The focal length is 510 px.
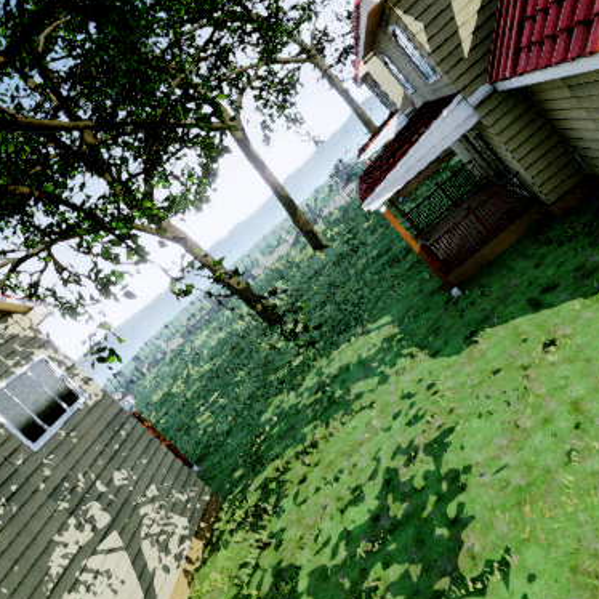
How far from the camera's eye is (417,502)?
767 centimetres

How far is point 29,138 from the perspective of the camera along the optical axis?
24.0m

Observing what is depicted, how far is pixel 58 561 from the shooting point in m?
9.42

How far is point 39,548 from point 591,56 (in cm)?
1110

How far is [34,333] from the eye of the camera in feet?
39.8

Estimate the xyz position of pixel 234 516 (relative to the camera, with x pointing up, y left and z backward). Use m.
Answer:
(-4.67, 1.34, -11.95)

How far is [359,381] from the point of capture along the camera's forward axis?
12521mm

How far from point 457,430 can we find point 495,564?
8.47 feet

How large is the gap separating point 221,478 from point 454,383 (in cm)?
795

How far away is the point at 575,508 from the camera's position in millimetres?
5563

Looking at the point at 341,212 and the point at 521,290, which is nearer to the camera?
the point at 521,290

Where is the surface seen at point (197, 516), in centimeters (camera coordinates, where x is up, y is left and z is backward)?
(-483, 221, -1243)

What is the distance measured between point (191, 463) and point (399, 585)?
11.0 meters

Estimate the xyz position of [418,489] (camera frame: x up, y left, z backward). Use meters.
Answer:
(-2.79, -1.83, -7.86)

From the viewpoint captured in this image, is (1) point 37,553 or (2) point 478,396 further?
(1) point 37,553

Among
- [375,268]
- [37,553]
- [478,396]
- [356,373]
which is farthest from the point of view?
[375,268]

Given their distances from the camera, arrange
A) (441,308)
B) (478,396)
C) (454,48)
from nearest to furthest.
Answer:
(478,396) < (454,48) < (441,308)

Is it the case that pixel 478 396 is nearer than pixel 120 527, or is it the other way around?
pixel 478 396

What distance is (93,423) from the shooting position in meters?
11.8

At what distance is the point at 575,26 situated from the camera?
6018 mm

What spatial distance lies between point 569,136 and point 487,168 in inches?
184

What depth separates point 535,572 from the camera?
17.8 ft

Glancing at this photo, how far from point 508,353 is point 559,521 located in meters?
3.47
